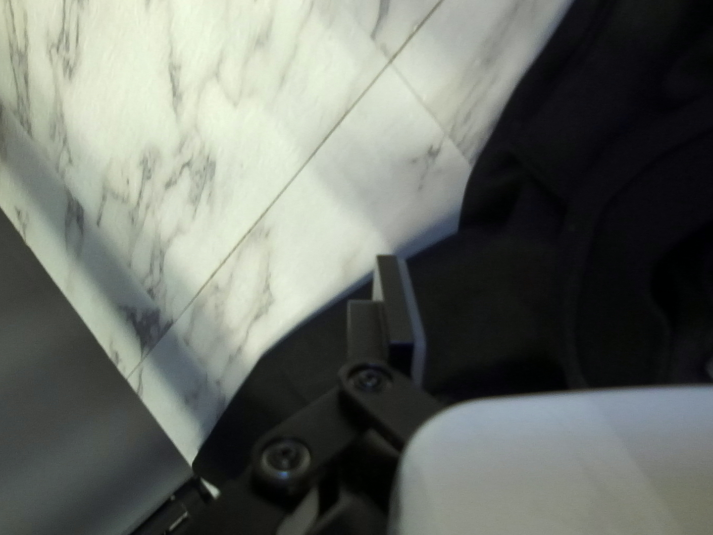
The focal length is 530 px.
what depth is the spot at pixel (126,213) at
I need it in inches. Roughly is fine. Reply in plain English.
The distance between the lens and the spot at pixel (126,213) is 16 in.
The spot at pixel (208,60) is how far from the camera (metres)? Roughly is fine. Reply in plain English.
The spot at pixel (208,60) lies at roughly 0.30 m from the camera.
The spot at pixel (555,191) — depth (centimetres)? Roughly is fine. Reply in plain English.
Along the camera's viewing axis, the spot at pixel (555,191) is 19 cm out.
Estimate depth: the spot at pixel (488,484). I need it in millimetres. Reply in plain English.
The distance between the lens and the spot at pixel (488,484) is 71 mm.
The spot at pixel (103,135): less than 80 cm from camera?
yes
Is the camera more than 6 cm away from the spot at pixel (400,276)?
yes
